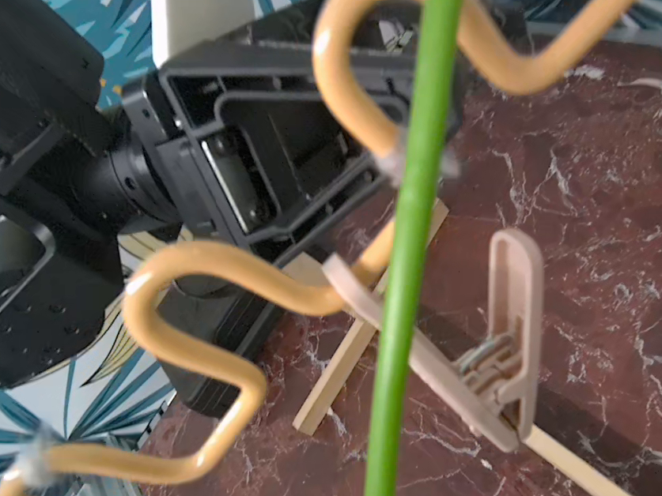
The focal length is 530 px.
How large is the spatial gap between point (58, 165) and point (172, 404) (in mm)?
548

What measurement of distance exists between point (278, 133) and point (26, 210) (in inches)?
5.08

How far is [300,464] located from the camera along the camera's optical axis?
21.68 inches

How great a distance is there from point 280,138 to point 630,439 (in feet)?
1.15

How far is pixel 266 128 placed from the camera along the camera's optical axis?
0.547 ft

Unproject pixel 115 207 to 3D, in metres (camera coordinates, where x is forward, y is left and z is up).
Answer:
(0.248, 0.095, 0.016)

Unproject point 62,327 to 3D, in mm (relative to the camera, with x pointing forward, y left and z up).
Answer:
(253, 123, -35)

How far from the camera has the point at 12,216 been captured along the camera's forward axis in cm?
23.3

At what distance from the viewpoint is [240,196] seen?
0.17 meters

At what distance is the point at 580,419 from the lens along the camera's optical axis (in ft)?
1.31

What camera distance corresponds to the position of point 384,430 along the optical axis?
0.08 meters

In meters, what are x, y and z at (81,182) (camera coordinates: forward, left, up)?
(0.247, 0.109, 0.026)

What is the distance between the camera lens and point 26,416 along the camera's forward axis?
722 millimetres

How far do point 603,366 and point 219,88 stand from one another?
0.38 metres

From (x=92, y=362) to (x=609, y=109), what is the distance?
698mm

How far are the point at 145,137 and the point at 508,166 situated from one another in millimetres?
453

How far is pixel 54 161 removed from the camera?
246 mm

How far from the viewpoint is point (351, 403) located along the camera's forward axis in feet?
1.79

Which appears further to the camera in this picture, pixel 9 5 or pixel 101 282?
pixel 101 282
